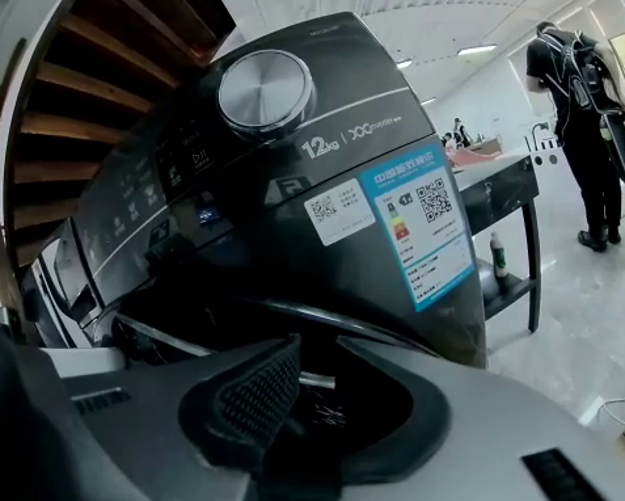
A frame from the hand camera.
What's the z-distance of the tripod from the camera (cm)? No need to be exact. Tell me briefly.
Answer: I don't see any tripod in this image.
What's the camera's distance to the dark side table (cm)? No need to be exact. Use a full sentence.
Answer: The photo places the dark side table at a depth of 45 cm.
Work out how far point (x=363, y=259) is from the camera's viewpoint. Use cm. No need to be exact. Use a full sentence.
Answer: The distance from the camera to point (x=363, y=259) comes out to 13 cm.
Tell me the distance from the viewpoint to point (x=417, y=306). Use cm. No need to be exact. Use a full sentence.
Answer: From the viewpoint of this photo, point (x=417, y=306) is 14 cm away.
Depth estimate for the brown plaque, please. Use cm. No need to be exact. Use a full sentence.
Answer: I can't tell, because I don't see any brown plaque.
